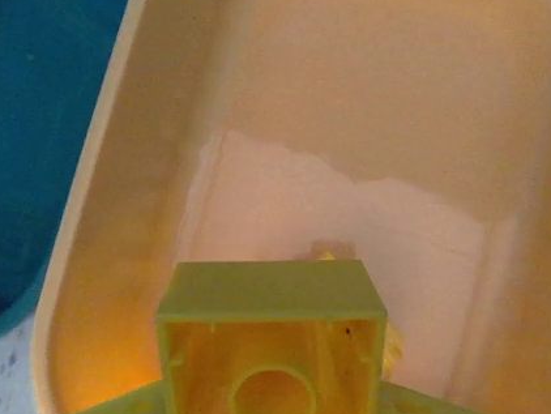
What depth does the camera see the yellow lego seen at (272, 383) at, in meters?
0.082 meters
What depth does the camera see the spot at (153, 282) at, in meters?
0.206 meters
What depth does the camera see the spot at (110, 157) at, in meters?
0.161 meters
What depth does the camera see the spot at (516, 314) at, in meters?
0.192 meters
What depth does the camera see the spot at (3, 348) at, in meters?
0.221 meters
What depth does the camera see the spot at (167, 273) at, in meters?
0.213 meters
